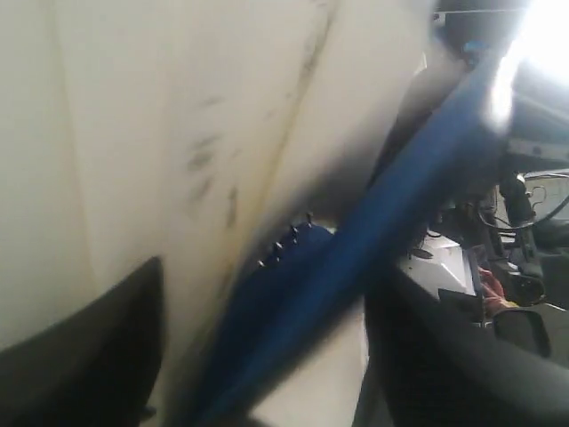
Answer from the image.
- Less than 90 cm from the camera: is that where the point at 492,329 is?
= Yes.
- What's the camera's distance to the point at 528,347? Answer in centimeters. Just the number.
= 45.1
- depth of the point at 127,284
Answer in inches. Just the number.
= 3.9
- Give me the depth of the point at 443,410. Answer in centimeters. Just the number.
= 8.0
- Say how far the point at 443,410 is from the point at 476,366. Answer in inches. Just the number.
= 0.6
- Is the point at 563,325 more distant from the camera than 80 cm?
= No.
